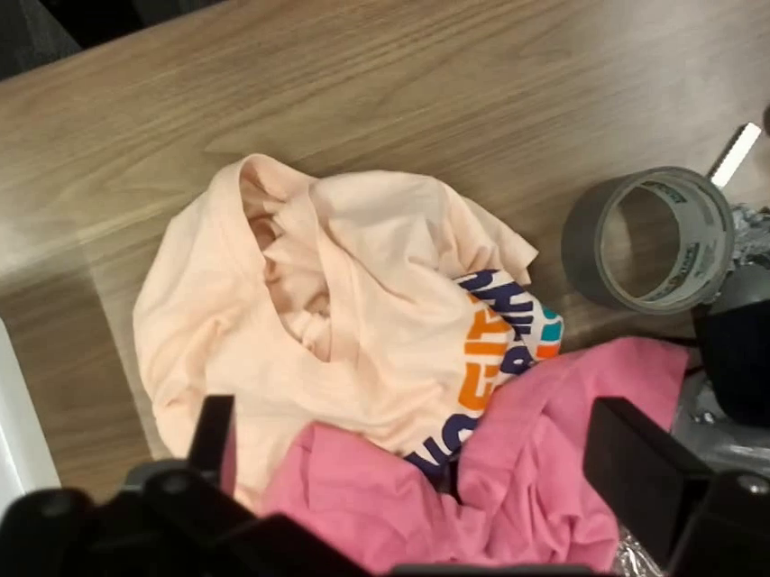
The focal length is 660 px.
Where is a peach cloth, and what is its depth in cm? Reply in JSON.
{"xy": [305, 312], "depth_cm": 39.6}
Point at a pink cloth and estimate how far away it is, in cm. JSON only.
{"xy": [533, 517], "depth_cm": 36.8}
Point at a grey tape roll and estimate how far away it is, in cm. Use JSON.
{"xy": [685, 190], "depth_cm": 39.6}
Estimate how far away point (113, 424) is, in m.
0.457
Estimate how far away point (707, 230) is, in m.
0.406
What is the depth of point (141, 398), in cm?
45.5
